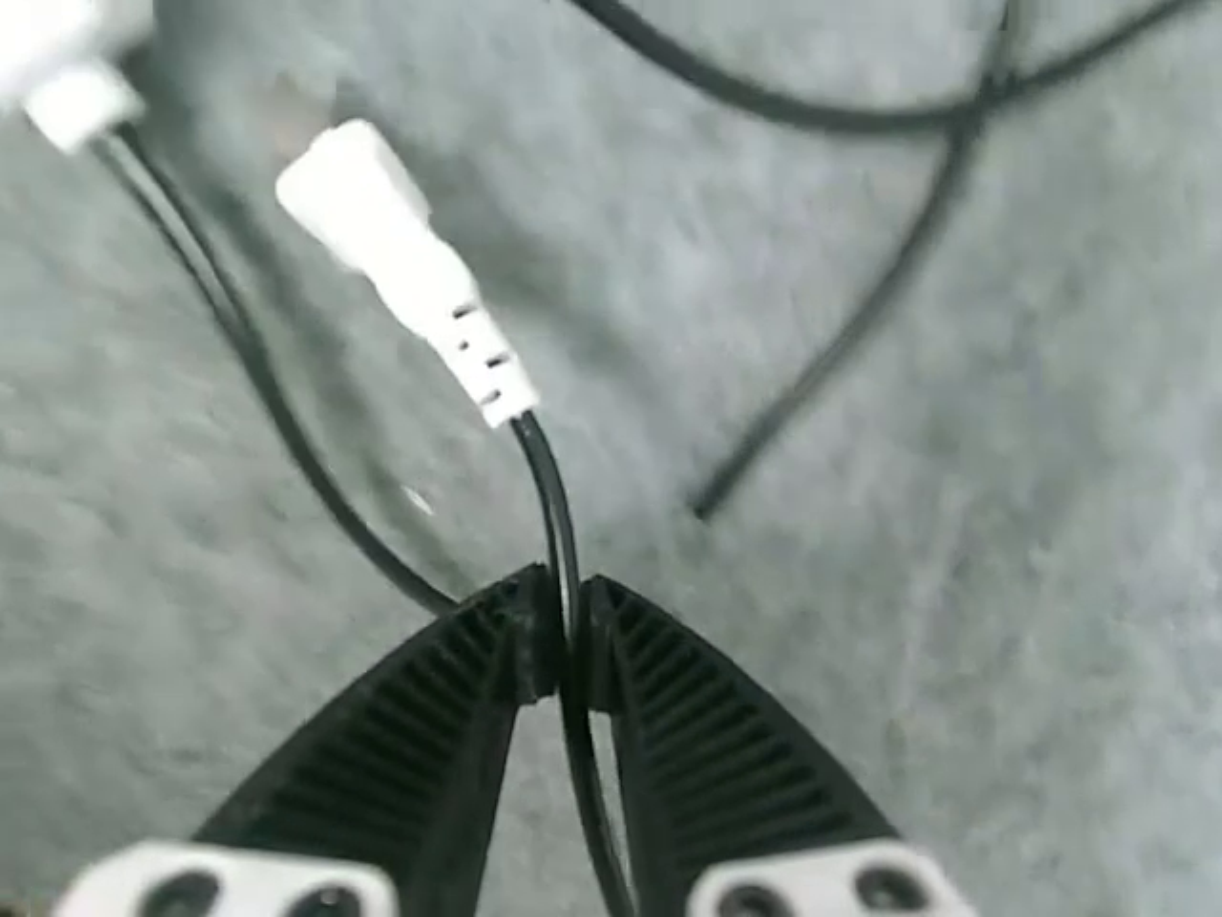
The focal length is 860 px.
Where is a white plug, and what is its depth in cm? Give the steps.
Position in the image: (400, 258)
Endpoints: (310, 145), (533, 406)
Span in the image = √((533 - 310)² + (406 - 145)²) = 343 px
Real span ≈ 4.0 cm
Depth = focal length · real span / span in the image = 860 · 4.0 / 343 = 10.0 cm
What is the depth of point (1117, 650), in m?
0.17
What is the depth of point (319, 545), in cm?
14.4
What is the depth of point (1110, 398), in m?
0.15
